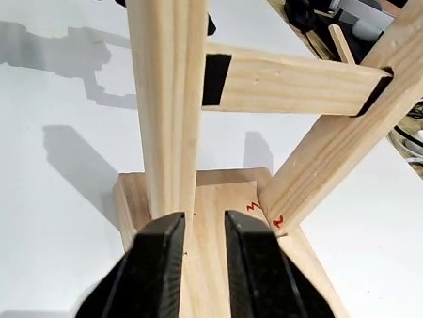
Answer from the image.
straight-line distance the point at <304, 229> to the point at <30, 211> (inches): 9.0
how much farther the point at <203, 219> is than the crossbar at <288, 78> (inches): 2.7
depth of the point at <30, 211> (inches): 7.4
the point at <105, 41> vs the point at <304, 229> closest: point at <304, 229>
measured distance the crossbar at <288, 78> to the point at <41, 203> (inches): 7.0
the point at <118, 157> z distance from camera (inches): 9.7
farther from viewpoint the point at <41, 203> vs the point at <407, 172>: point at <407, 172>
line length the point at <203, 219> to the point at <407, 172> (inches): 13.6
